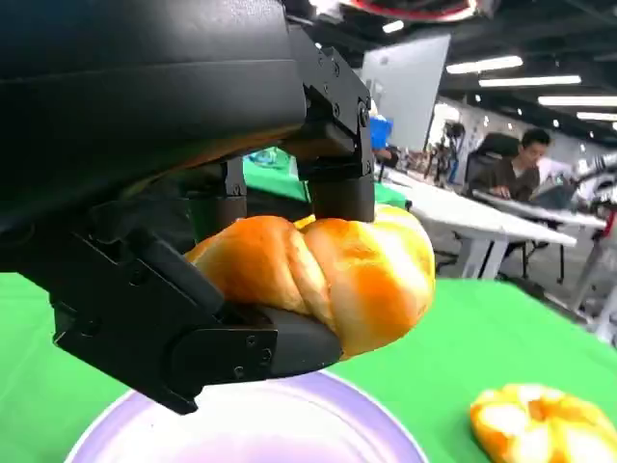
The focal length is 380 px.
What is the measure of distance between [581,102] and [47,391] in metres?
6.053

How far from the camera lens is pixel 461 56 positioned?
5.443 m

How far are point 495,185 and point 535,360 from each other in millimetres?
2375

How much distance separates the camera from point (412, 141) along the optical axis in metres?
1.236

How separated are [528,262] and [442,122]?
2124mm

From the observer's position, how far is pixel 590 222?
2.140 m

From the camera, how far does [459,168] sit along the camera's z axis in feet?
14.758

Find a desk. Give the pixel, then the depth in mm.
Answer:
(482, 220), 1093 mm

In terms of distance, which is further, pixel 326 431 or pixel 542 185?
pixel 542 185

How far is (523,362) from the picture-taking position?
42.9 centimetres

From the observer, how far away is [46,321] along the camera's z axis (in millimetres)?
318

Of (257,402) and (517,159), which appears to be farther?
(517,159)

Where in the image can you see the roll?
(328, 275)

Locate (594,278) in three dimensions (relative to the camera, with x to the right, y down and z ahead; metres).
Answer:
(1.704, 0.276, 2.281)

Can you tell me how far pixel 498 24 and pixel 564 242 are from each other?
187.07 inches

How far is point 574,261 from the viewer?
349.2cm

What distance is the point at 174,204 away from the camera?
765 mm

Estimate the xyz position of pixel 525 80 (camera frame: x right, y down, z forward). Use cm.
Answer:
(288.8, -208.6, 511.9)

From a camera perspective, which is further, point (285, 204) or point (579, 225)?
point (579, 225)
